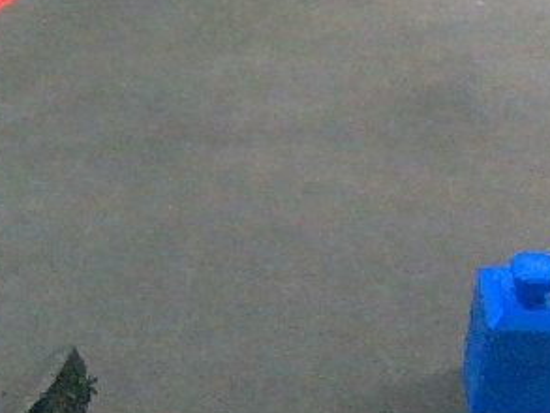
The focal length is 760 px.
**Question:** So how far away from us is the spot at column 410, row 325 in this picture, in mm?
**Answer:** Roughly 435 millimetres.

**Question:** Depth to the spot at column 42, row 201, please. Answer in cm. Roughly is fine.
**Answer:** Roughly 57 centimetres.

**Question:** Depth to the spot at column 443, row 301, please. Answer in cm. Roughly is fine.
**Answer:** Roughly 45 centimetres.

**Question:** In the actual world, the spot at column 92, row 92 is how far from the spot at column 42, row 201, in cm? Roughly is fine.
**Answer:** Roughly 21 centimetres.

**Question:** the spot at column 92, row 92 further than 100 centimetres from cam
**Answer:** No.

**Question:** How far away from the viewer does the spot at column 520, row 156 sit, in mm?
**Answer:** Roughly 618 millimetres.

